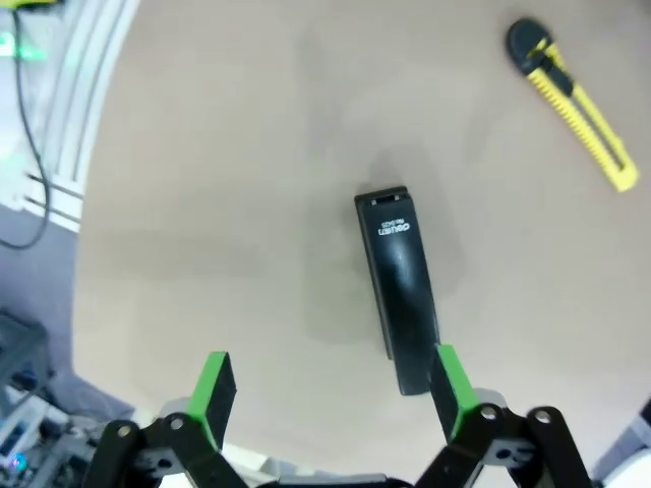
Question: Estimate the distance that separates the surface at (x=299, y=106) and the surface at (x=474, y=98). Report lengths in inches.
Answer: Around 4.2 inches.

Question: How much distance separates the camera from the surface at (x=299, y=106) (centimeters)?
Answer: Around 20.6 centimeters.

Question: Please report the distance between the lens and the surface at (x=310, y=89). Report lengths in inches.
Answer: Around 8.0 inches.

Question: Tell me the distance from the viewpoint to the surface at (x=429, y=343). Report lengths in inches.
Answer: Around 7.7 inches.

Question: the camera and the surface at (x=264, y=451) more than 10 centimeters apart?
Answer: Yes.

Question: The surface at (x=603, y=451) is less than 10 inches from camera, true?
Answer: No.

